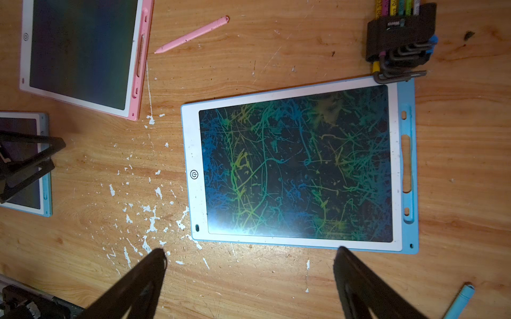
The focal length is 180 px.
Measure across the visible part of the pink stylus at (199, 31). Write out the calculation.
Physical span ~ 12.3 cm
Edges: (154, 53), (229, 18)
Span in the image = sqrt((229 - 154)**2 + (53 - 18)**2) = 83 px
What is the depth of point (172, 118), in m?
0.272
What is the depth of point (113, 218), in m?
0.315
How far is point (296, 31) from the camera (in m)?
0.218
